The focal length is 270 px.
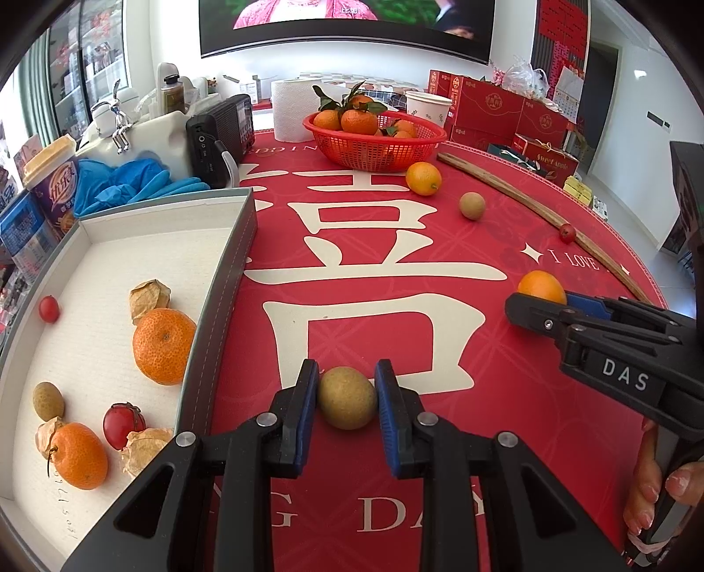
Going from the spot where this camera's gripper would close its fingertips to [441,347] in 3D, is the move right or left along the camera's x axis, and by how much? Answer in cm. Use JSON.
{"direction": "right", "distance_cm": 5.2}

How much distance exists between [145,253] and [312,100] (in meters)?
0.291

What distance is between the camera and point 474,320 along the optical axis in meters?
0.150

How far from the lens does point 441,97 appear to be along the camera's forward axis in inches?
12.27

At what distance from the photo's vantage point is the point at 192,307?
0.481 feet

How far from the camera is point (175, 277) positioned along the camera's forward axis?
0.161 meters

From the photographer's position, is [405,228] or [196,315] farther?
[405,228]

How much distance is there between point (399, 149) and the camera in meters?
0.236

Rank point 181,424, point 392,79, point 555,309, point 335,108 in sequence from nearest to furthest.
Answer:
point 181,424 → point 555,309 → point 335,108 → point 392,79

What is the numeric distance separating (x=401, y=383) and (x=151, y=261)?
19.8 centimetres

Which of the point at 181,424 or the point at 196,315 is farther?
the point at 196,315

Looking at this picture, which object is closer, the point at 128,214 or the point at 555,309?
the point at 555,309

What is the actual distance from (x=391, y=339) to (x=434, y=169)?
0.173 metres

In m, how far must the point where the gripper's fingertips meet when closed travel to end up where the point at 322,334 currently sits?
0.024

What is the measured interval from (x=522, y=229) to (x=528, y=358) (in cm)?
15.4

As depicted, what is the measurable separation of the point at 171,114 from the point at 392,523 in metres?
0.340

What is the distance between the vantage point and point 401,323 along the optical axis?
0.148m

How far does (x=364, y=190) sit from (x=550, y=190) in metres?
0.323

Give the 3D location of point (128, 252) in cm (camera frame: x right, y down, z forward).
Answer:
(-18.9, -4.2, 17.7)

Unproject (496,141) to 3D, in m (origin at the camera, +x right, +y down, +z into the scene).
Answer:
(0.811, -0.849, 1.093)

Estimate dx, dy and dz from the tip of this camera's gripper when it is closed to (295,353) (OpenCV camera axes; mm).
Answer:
(-25, -8, 4)

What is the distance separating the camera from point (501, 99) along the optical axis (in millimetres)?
912

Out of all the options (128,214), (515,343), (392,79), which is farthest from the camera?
(392,79)

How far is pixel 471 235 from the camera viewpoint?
206mm

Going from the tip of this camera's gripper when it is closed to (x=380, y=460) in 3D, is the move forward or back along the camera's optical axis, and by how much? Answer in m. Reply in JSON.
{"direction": "back", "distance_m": 0.029}

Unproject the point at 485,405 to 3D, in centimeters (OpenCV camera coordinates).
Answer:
(7.1, 5.3, 11.7)

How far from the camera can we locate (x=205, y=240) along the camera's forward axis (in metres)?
0.184
